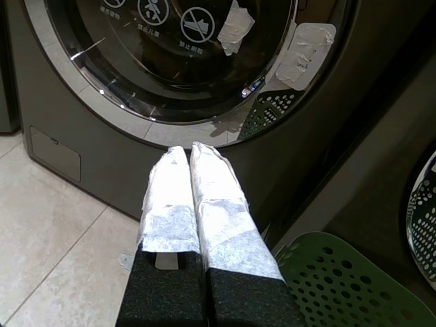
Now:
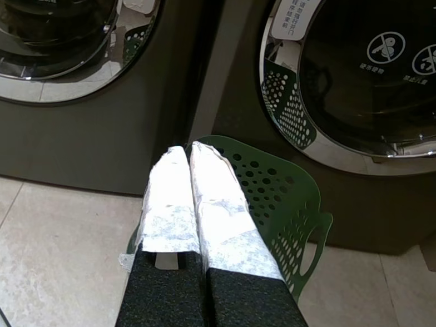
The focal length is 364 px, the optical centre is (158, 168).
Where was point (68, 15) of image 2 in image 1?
[209, 69]
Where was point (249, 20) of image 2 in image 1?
[422, 129]
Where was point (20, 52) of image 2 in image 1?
[150, 89]
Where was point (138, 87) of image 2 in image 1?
[258, 157]
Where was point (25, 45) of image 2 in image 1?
[155, 86]
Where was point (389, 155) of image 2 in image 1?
out of view
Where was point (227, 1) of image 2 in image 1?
[400, 102]
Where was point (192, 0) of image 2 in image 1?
[355, 88]
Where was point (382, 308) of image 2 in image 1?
out of view
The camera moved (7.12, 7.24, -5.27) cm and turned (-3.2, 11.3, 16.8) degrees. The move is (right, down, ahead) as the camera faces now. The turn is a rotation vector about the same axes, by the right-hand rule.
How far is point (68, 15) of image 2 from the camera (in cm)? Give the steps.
Match in image 1: (209, 69)
Lens distortion: small
Without the rotation = (209, 69) rotated by (3.2, -11.3, -16.8) degrees = (104, 47)
Disparity in x = 104 - 68 = 36 px
Pixels from centre = 104 - 158 = -54 px
Depth = (focal length * move right - pixels from centre * move ahead) / disparity = (364 * 7.12 - (-54) * (-5.27)) / 36 = (2591.68 - 284.58) / 36 = 2307.1 / 36 = 64.1 cm
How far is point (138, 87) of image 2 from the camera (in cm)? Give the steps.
Match in image 1: (258, 157)
Lens distortion: small
Without the rotation = (258, 157) rotated by (3.2, -11.3, -16.8) degrees = (175, 120)
Disparity in x = 175 - 138 = 37 px
Pixels from centre = 175 - 158 = 17 px
Depth = (focal length * move right - pixels from centre * move ahead) / disparity = (364 * 7.12 - 17 * (-5.27)) / 37 = (2591.68 - (-89.59)) / 37 = 2681.27 / 37 = 72.5 cm
